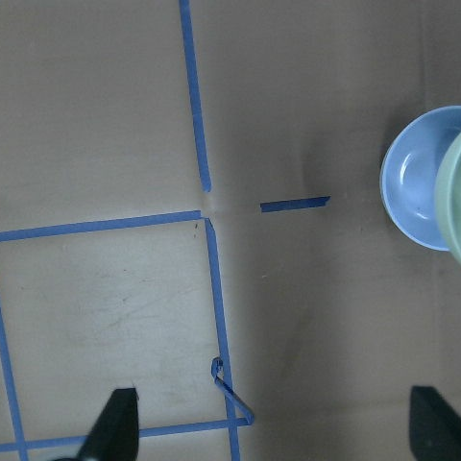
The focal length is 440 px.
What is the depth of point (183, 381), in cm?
49.4
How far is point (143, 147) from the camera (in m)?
0.46
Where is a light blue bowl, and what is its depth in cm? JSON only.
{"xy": [413, 158], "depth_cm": 45.7}
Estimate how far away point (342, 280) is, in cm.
48.2
